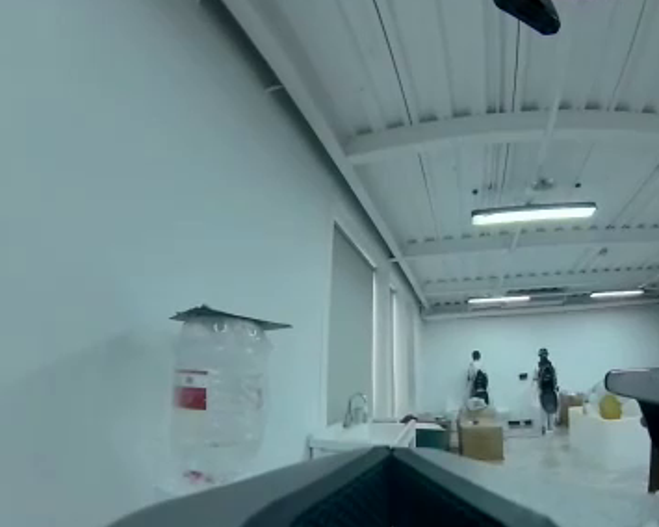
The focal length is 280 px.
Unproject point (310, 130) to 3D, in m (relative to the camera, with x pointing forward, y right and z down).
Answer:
(2.029, -0.154, -0.974)

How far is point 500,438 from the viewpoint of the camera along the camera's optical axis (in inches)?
99.42

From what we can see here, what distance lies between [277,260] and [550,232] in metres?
3.134

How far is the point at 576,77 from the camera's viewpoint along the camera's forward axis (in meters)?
1.188

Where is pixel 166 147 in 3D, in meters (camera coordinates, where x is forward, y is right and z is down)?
(0.950, -0.586, -0.421)

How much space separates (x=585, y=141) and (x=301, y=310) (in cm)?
242.7

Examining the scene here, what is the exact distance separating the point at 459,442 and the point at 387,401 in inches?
42.23

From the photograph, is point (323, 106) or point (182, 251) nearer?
point (182, 251)

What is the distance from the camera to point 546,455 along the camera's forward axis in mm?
2264

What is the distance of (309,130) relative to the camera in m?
1.998

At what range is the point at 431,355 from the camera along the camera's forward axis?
4364mm

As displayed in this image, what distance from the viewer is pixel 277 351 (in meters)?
1.325

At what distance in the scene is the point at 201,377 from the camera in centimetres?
65.5

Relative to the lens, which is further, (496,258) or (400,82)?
(496,258)

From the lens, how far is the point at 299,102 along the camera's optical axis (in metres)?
1.611

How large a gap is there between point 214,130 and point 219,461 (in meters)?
1.224

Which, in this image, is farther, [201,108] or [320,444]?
[320,444]

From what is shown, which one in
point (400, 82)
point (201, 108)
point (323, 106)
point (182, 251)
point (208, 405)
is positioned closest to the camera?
point (208, 405)

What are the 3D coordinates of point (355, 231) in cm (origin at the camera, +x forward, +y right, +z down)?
(264.4, 23.8, -30.9)

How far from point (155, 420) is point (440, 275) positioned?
13.766ft

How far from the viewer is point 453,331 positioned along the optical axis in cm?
435.1

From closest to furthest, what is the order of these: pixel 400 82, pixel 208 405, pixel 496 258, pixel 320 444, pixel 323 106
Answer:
pixel 208 405, pixel 320 444, pixel 400 82, pixel 323 106, pixel 496 258

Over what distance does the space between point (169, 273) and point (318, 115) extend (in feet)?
4.271
